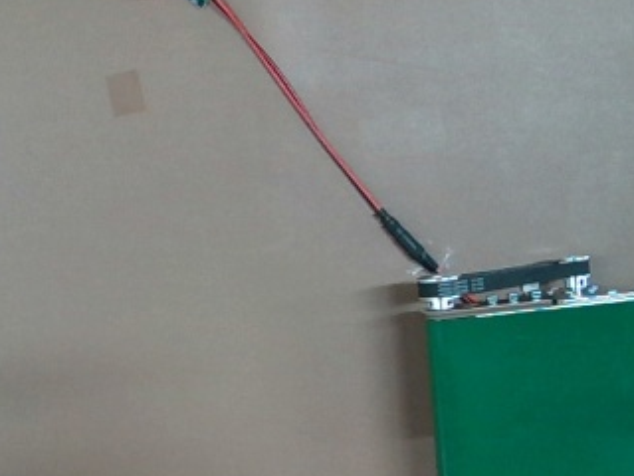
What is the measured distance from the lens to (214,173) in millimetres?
560

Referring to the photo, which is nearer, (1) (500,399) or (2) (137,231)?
(1) (500,399)

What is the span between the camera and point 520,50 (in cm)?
57.7

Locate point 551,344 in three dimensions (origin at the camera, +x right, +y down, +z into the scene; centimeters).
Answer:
(15.1, 7.0, 51.5)

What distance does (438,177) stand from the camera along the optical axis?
575 mm

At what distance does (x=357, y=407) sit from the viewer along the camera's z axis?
57.5cm

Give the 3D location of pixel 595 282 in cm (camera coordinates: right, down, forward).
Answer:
(20.1, 3.4, 58.7)

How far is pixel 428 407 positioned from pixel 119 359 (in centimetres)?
23.5

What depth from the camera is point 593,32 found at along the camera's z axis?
58.1cm

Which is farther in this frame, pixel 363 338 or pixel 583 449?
pixel 363 338

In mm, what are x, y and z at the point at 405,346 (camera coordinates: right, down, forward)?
(64, 81, 577)

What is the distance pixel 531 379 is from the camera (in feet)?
1.689

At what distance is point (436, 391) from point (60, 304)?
10.92 inches

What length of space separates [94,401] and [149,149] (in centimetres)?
19.2

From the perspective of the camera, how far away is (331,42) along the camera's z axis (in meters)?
0.565

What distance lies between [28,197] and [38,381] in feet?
0.453

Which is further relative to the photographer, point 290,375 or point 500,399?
point 290,375

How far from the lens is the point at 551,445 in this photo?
1.695 ft

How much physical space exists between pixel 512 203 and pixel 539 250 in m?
0.041

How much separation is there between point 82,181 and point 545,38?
0.344 meters

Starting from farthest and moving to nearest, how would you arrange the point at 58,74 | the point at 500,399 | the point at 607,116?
1. the point at 607,116
2. the point at 58,74
3. the point at 500,399

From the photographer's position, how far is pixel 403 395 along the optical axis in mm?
578

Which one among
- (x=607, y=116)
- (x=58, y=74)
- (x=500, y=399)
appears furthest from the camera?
(x=607, y=116)
